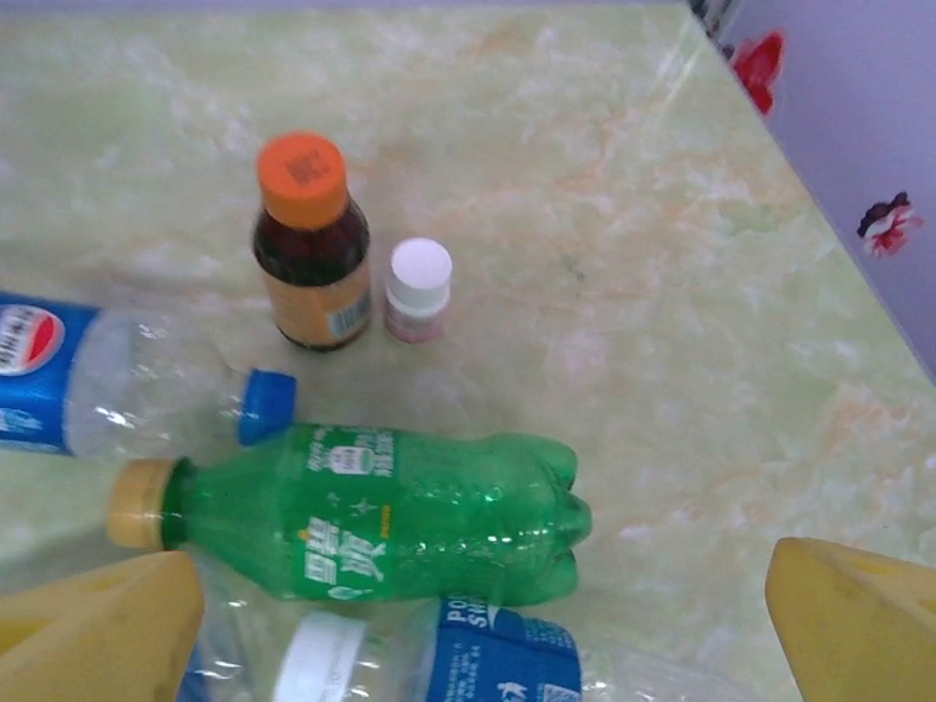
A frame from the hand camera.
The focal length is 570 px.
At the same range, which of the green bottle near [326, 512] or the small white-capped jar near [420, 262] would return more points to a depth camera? the green bottle
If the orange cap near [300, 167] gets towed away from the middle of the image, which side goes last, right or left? right
